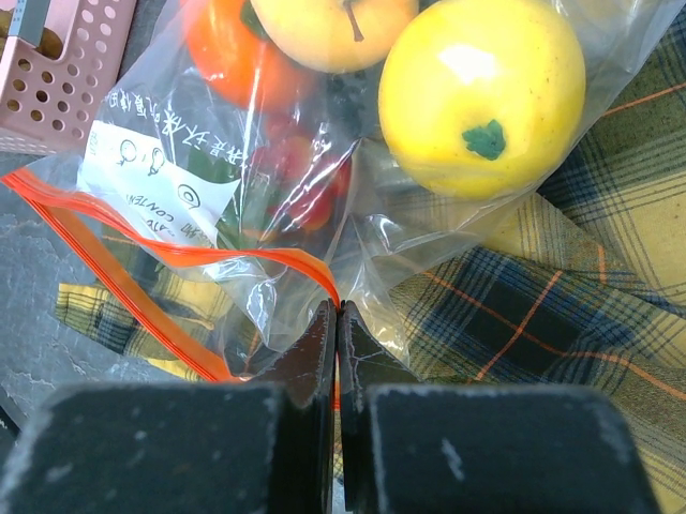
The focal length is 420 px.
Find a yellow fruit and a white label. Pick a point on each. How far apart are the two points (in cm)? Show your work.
Yellow fruit: pixel (482, 91), depth ≈ 14.5 cm
White label: pixel (169, 206), depth ≈ 18.6 cm
Gap in the image plane ≈ 13.1 cm
Depth gap = 18.6 - 14.5 = 4.1 cm
Total distance = √(gap in the image plane² + depth gap²) = √(13.1² + 4.1²) = 13.7 cm
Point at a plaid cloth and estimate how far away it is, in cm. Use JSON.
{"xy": [570, 297], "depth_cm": 18.1}
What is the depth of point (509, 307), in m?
0.192
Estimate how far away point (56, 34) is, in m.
0.300
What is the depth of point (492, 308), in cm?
19.6
